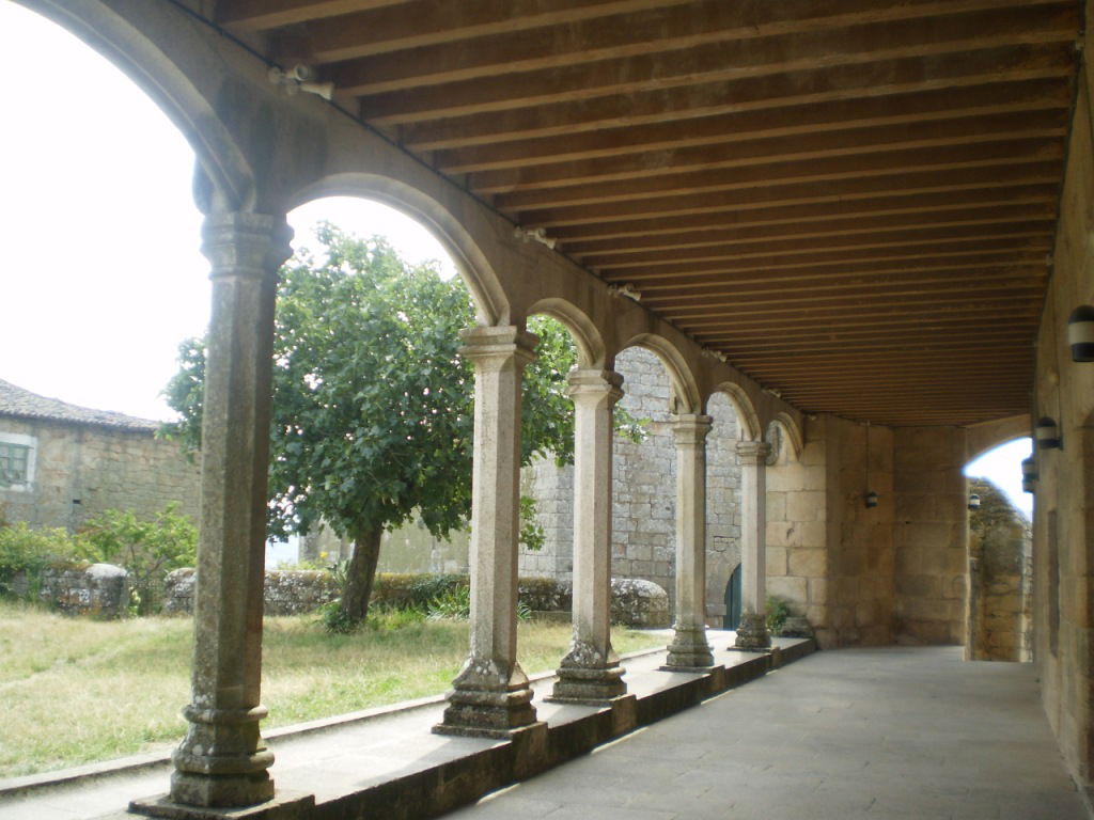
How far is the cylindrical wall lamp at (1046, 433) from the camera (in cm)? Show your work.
Edge pixels: (1046, 416), (1046, 450)
Physical size ≈ 19.9 cm
Size in pixels = 450 - 416 = 34 px
Focal length ≈ 1050 px
Depth = focal length · physical size / size in pixels = 1050 · 19.9 / 34 = 614.6 cm
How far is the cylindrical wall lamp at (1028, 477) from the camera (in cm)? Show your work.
Edge pixels: (1030, 455), (1032, 494)
Physical size ≈ 32.9 cm
Size in pixels = √((1032 - 1030)² + (494 - 455)²) = 39 px
Depth = focal length · physical size / size in pixels = 1050 · 32.9 / 39 = 885.8 cm
